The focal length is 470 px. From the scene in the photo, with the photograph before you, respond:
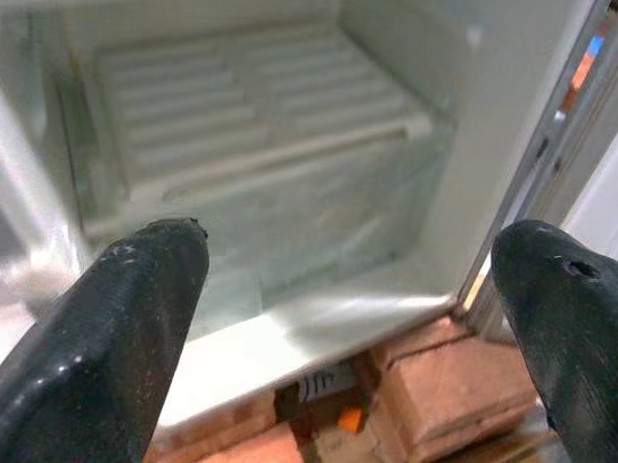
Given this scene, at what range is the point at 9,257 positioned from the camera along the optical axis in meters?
0.262

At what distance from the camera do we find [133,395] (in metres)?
0.070

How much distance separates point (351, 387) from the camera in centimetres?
78.4

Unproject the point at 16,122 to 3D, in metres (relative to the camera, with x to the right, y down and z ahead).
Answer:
(-0.174, -0.065, 0.276)

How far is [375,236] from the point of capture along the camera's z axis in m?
0.599

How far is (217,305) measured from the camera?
544 mm

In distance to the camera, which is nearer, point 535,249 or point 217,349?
point 535,249

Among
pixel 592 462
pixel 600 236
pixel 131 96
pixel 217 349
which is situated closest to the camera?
pixel 592 462

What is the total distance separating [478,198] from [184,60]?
1.186 feet

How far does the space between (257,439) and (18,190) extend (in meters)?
0.530

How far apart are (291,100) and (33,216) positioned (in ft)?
0.888

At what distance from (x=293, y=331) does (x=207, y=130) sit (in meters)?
0.277

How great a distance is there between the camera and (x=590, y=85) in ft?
1.193

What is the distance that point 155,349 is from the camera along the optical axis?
3.01 inches

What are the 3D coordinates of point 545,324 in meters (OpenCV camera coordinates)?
(0.043, 0.017, 0.082)

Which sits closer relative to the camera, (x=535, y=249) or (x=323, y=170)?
(x=535, y=249)

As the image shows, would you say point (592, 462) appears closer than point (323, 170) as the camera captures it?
Yes

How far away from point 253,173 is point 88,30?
0.283m

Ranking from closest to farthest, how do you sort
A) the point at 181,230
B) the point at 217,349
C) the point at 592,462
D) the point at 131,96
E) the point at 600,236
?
the point at 592,462
the point at 181,230
the point at 600,236
the point at 131,96
the point at 217,349

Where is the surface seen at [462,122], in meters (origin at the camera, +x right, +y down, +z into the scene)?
(0.167, -0.118, 0.491)

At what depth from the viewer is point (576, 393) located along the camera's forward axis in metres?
0.073

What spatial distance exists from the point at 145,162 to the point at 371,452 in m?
0.571

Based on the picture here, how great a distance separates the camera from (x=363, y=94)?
1.564 ft
